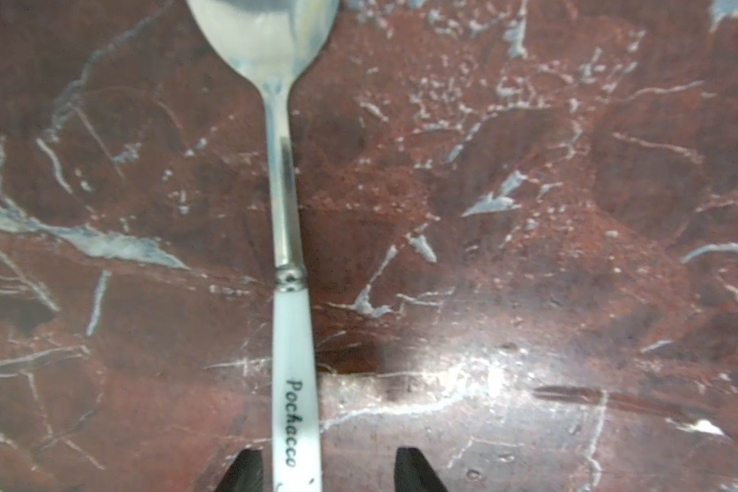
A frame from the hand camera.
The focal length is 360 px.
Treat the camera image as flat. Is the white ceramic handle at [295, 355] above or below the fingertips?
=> above
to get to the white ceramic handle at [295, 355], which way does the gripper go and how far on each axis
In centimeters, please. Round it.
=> left: 1 centimeter, up: 2 centimeters and forward: 1 centimeter
